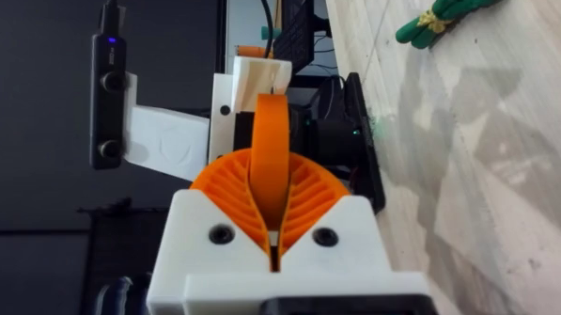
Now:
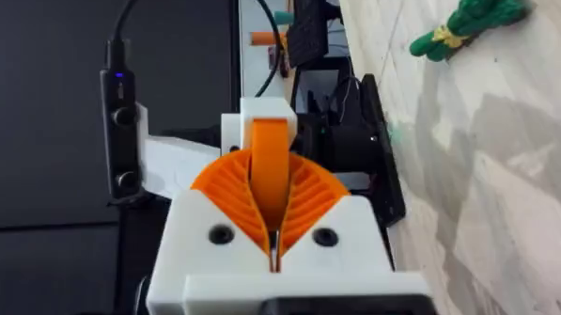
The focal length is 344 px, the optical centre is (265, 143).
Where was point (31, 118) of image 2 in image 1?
[3, 117]
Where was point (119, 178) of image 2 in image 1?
[102, 146]
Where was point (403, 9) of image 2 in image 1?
[389, 6]
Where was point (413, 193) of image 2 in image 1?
[394, 182]
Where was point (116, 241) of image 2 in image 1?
[85, 249]
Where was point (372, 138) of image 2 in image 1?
[355, 132]
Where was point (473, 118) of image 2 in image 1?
[452, 96]
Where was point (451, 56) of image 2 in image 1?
[434, 44]
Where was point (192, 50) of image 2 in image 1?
[177, 59]
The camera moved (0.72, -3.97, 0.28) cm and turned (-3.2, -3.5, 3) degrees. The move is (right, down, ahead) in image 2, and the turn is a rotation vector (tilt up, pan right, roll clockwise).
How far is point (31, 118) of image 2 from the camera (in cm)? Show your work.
In image 1: (3, 117)
Lens distortion: small
Without the rotation = (3, 117) rotated by (3.2, 3.5, -3) degrees = (32, 112)
Disparity in y = 112 - 118 = -6 px, too small to triangulate
Estimated depth ≈ 207.4 cm
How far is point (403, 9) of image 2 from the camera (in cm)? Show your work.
In image 1: (389, 6)
Lens distortion: small
Without the rotation = (389, 6) rotated by (3.2, 3.5, -3) degrees = (408, -28)
Disparity in y = -28 - 9 = -37 px
Pixels from centre = -28 - 143 = -171 px
Depth = (focal length * move down - pixels from centre * move ahead) / disparity = (344 * (-3.97) - (-171) * 0.28) / (-37) = (-1365.68 - (-47.88)) / (-37) = -1317.8 / (-37) = 35.6 cm
